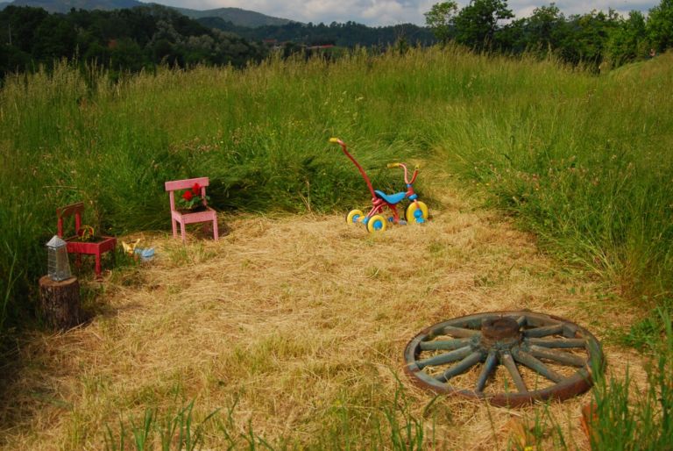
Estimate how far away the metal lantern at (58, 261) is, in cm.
377.9
